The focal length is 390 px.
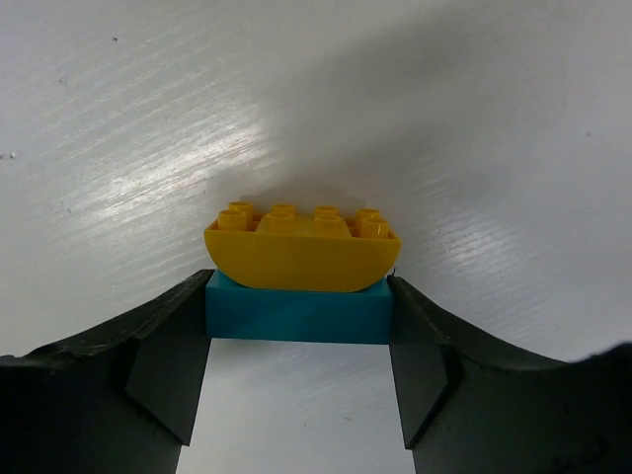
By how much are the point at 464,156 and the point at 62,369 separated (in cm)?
14.5

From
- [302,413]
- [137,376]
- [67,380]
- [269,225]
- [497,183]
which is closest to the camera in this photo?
[67,380]

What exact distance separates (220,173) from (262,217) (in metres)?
0.023

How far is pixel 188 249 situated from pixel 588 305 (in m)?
0.176

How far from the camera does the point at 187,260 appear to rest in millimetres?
158

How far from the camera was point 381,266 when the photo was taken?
0.420ft

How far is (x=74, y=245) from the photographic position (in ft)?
0.505

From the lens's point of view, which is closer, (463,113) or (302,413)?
(463,113)

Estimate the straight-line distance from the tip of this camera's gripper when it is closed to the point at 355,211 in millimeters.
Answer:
36

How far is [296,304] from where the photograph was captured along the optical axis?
13.1cm

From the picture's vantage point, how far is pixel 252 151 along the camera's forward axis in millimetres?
148

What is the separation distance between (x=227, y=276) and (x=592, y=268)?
0.507 feet

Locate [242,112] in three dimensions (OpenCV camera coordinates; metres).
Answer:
(-0.027, -0.048, 0.144)

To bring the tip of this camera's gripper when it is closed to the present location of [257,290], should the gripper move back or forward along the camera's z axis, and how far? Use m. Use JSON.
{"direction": "back", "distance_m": 0.020}

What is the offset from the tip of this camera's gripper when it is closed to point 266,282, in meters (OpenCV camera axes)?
(-0.010, -0.003, -0.020)

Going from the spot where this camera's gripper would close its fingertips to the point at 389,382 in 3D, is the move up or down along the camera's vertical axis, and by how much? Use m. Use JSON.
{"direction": "down", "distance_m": 0.048}

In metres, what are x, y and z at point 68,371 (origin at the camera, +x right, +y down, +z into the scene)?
(-0.039, 0.020, 0.060)

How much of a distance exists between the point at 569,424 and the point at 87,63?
0.551ft

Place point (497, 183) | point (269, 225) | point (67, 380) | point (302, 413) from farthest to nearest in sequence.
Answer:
point (302, 413) > point (497, 183) > point (269, 225) > point (67, 380)

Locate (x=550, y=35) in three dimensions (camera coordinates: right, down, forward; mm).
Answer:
(87, -76, 142)

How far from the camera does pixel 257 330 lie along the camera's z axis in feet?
0.440

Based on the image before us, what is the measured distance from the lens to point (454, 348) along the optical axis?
79 millimetres

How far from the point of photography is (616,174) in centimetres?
15.7

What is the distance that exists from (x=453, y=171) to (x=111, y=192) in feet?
0.441

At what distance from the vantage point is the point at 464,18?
139 mm

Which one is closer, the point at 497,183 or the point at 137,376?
the point at 137,376

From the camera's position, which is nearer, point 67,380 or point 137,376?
point 67,380
